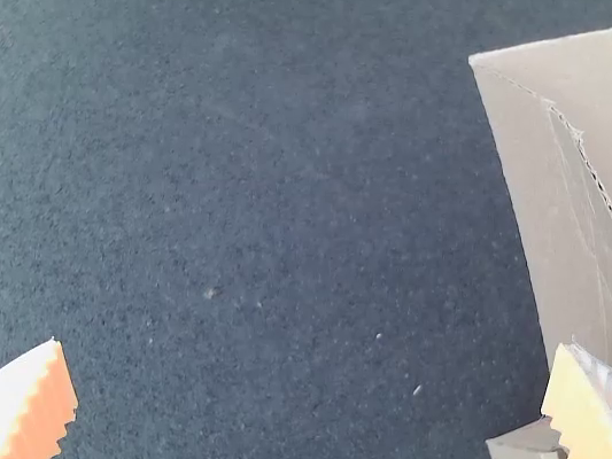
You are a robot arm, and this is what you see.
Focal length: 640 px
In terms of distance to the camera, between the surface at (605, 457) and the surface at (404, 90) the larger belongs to the surface at (404, 90).
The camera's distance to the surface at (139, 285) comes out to 295 millimetres.
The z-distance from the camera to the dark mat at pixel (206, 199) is 305 millimetres.
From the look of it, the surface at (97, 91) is 327 millimetres from the camera.
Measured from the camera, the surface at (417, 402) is 273 millimetres away.
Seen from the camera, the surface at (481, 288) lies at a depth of 285 millimetres.
